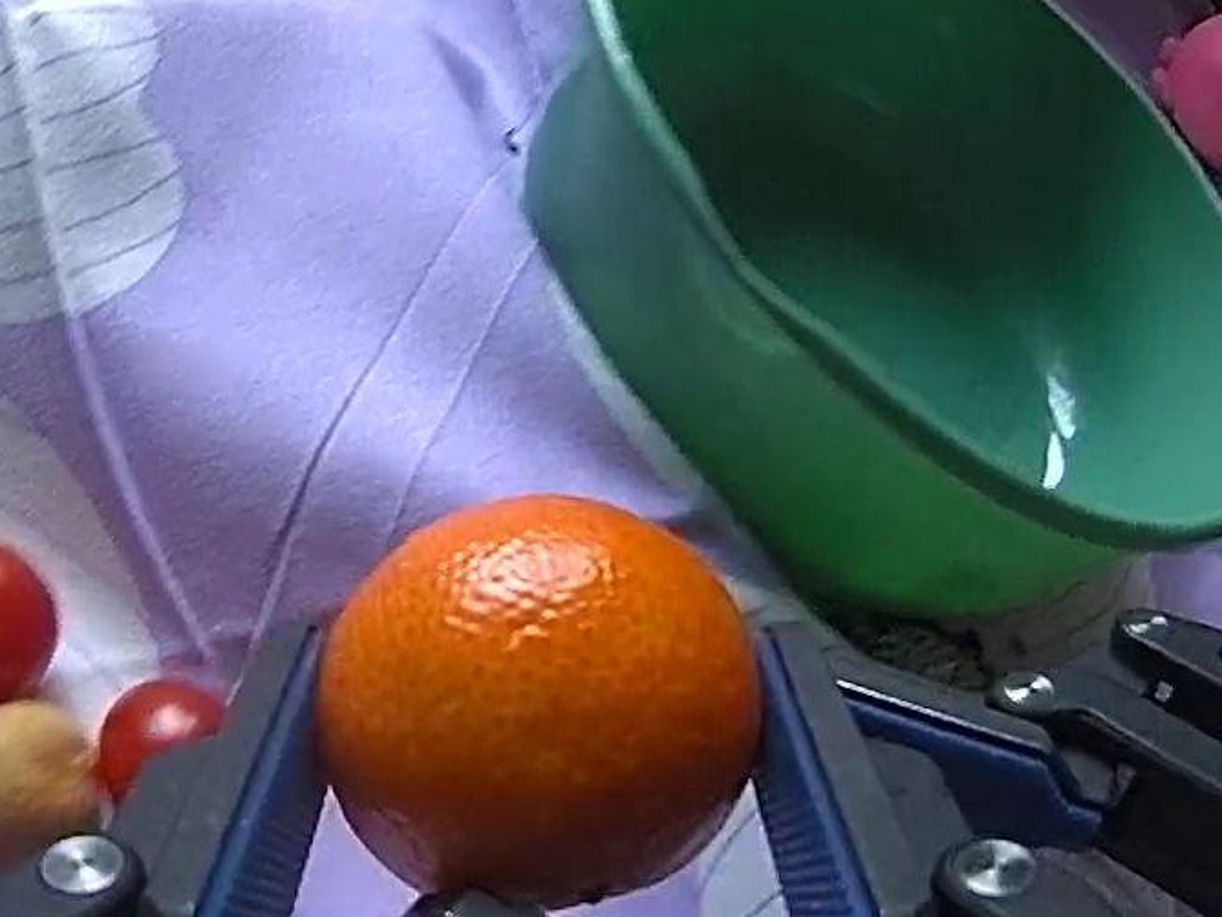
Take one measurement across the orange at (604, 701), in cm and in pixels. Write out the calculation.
Real span ≈ 4.2 cm
Edges: (317, 701), (760, 701)
Span in pixels = 760 - 317 = 443 px
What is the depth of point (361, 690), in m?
0.099
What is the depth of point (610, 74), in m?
0.189
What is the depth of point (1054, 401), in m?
0.302
